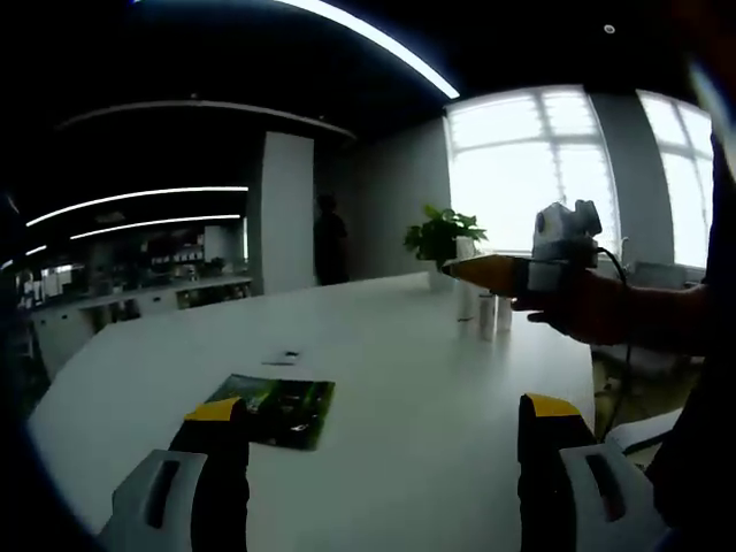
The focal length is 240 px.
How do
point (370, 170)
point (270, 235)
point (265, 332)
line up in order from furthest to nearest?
point (370, 170), point (270, 235), point (265, 332)

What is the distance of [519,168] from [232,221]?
4.907m

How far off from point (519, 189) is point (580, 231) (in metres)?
2.263

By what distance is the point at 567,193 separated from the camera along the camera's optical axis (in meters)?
1.588

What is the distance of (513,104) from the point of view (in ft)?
5.477

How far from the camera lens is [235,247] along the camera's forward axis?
4.239 metres

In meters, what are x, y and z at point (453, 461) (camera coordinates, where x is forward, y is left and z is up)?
(0.159, -0.061, -0.141)

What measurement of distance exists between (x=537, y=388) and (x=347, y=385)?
24.5 cm

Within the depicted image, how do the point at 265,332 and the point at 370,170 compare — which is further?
the point at 370,170

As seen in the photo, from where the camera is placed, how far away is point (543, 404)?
8.1cm

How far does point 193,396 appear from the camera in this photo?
0.760ft

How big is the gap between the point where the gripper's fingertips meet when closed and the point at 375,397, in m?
0.162

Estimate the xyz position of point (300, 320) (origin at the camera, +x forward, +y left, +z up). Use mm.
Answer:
(611, 204, -77)

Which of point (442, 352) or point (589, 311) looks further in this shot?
point (442, 352)

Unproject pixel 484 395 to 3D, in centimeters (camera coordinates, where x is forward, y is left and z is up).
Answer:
(25.3, -12.5, -12.4)

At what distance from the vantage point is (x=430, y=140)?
2.375 m

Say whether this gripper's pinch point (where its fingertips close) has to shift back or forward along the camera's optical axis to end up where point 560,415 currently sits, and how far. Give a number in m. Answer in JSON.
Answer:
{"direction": "back", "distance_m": 0.056}

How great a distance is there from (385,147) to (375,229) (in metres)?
1.104

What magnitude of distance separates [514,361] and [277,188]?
3013 millimetres

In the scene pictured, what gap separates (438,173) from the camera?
7.859 ft

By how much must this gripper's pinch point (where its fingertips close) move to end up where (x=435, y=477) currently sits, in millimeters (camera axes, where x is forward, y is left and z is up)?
(20, -46, -94)

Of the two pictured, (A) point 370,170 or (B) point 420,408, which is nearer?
(B) point 420,408

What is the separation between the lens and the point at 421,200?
2.594 metres

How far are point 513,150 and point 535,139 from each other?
27.1cm

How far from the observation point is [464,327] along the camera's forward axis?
1.449 ft

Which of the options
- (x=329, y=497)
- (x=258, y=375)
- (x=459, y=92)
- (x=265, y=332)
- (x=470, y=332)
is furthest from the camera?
(x=459, y=92)

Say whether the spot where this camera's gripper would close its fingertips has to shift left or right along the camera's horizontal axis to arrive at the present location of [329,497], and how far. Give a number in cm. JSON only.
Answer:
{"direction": "left", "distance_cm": 3.4}
